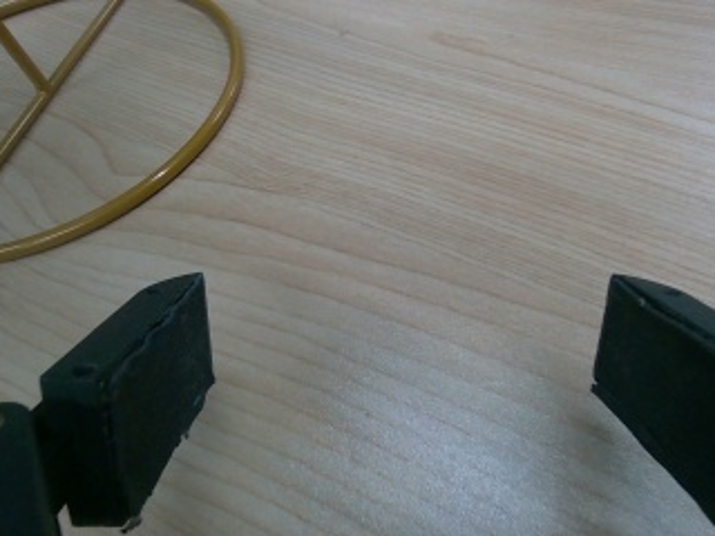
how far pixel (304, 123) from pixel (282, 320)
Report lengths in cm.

approximately 7.5 cm

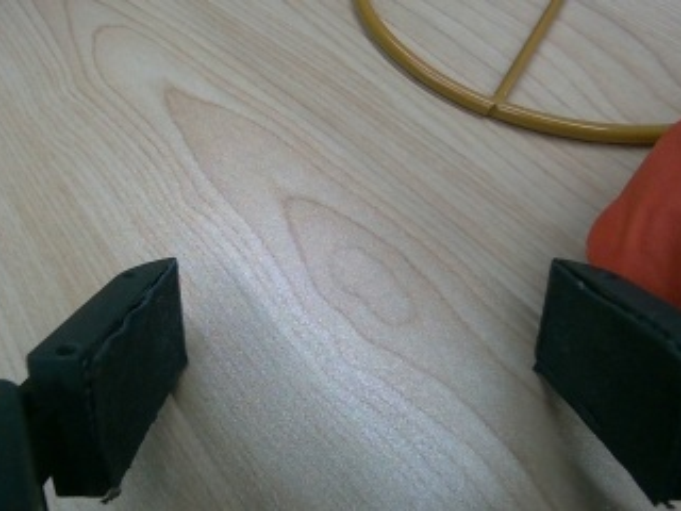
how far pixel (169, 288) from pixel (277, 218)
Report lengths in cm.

approximately 4.3 cm

